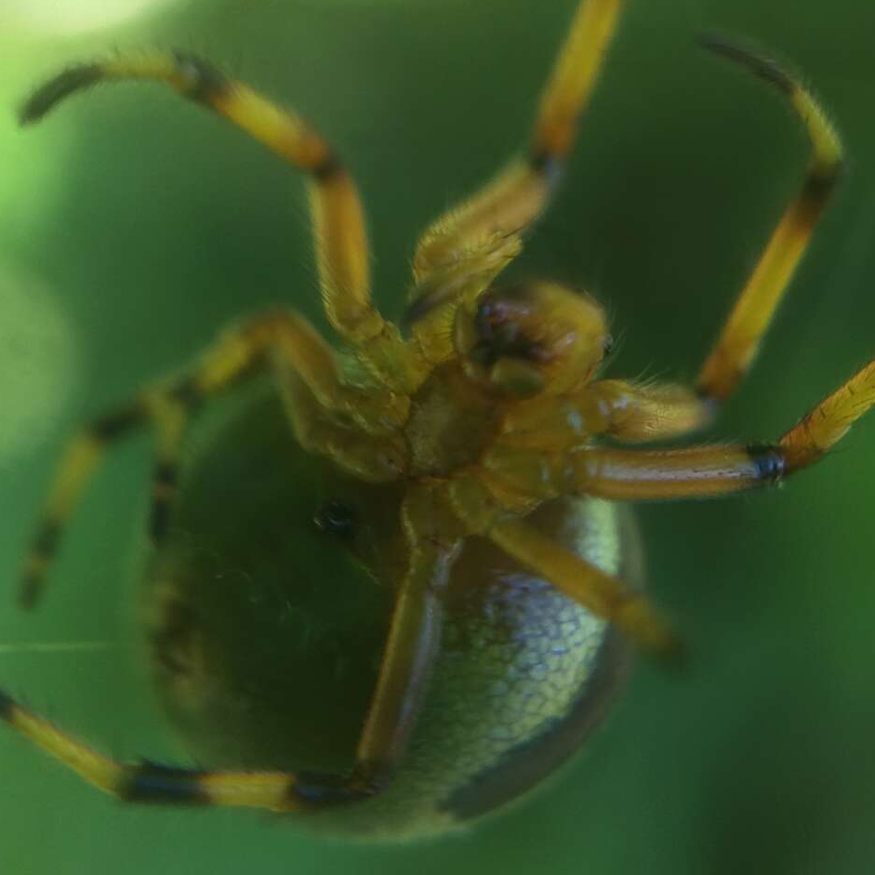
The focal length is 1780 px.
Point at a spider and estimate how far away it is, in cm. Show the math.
Pixel: (431, 476)
Edge pixels: (157, 796), (774, 65)
Size in the image = √((774 − 157)² + (796 − 65)²) = 957 px
True size ≈ 1.9 cm
Depth = focal length × true size / size in the image = 1780 × 1.9 / 957 = 3.5 cm
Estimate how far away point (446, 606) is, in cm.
3.6
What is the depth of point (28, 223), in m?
0.045
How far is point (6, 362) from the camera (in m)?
0.046
